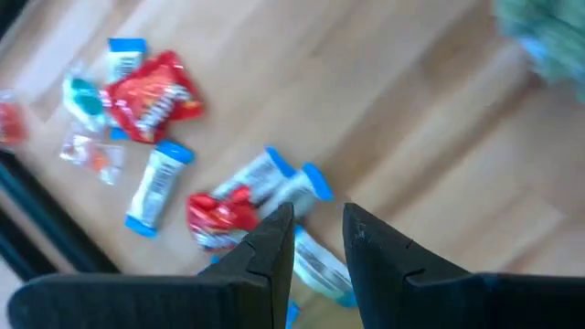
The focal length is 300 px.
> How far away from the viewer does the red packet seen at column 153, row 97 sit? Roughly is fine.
Measured from the camera, the red packet seen at column 153, row 97 is 11 inches away.
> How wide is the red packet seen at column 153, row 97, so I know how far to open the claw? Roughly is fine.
The estimated width of the red packet seen at column 153, row 97 is 3 inches.
